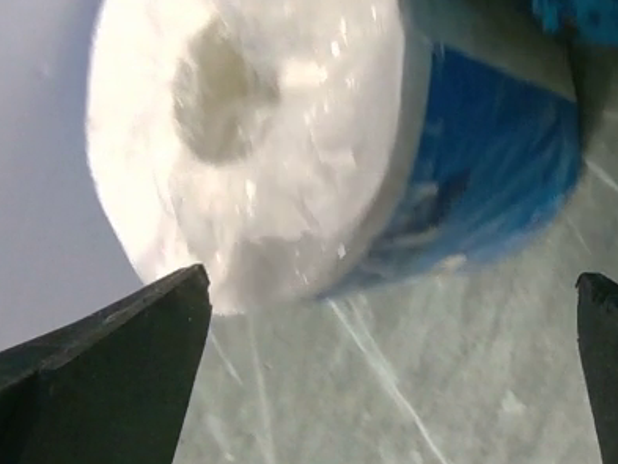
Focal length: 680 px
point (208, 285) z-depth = 168mm
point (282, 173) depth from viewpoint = 153mm
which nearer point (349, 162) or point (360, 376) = point (349, 162)
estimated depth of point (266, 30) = 154mm
